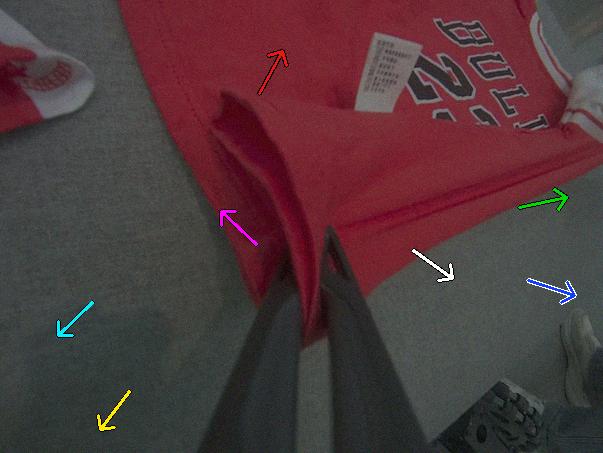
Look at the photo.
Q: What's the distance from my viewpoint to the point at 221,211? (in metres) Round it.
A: 0.12m
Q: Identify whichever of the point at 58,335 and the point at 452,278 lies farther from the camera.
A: The point at 452,278
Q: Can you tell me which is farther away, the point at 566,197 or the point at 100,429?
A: The point at 566,197
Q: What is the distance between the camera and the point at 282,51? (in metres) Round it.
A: 0.15m
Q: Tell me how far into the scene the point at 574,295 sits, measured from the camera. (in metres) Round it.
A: 0.29m
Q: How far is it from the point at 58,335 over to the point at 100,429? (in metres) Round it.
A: 0.03m
